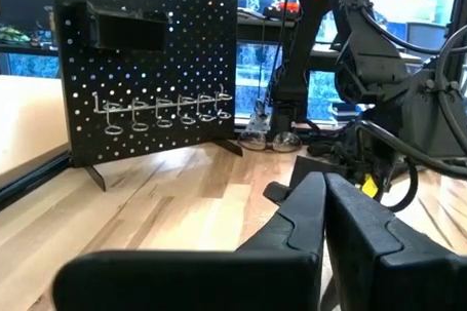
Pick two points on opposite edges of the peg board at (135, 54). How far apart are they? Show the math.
Actual size ≈ 28.3 cm
Endpoints: (60, 54), (235, 54)
Size in the image = 235 - 60 = 175 px
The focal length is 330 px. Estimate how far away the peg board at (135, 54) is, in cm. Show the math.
Depth = focal length × actual size / size in the image = 330 × 28.3 / 175 = 53.4 cm
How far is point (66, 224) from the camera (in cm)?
40.6
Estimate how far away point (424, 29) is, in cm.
318.8
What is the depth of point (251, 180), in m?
0.57
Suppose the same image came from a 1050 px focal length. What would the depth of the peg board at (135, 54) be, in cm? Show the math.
Depth = focal length × actual size / size in the image = 1050 × 28.3 / 175 = 169.8 cm
